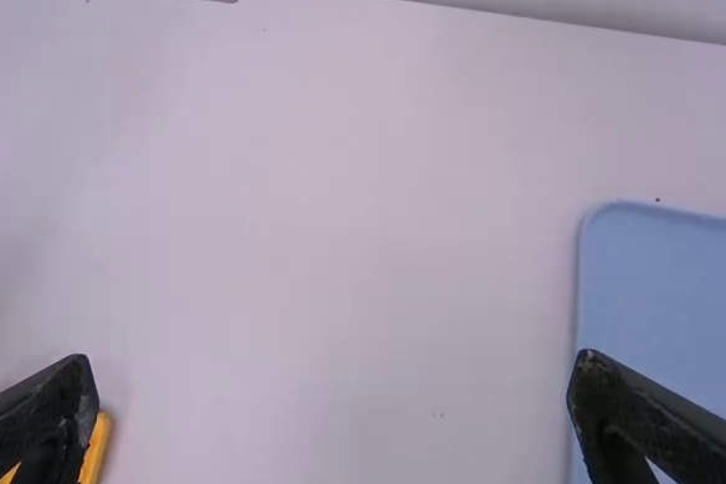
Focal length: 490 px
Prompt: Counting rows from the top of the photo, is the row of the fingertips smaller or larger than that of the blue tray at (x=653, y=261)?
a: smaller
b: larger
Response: b

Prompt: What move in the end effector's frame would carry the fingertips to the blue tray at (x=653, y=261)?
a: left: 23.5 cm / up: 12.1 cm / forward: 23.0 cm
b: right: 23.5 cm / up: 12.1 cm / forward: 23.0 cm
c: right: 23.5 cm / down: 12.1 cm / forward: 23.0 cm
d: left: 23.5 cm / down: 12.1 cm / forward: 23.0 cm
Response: c

